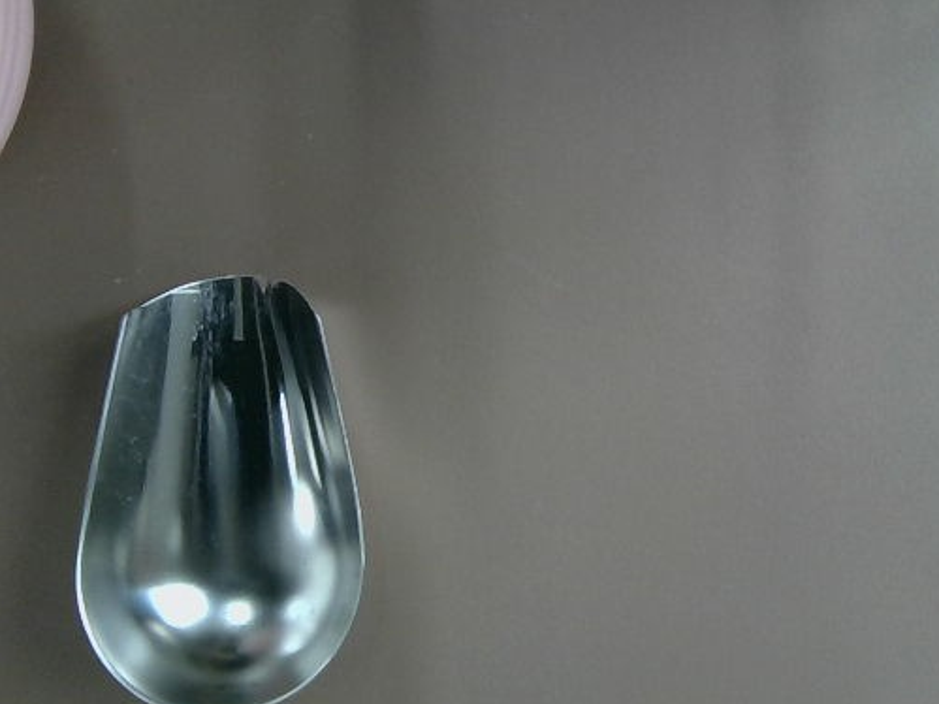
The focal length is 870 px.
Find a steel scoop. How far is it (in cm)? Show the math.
Location: (217, 520)
Edges: (83, 515), (364, 541)
Span in the image = sqrt((364 - 83)**2 + (541 - 515)**2) = 282 px
Real span ~ 9.4 cm
Depth = focal length * real span / span in the image = 870 * 9.4 / 282 = 29.0 cm
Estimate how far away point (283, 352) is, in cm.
30.9
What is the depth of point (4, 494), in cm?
32.8
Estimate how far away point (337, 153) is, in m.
0.316
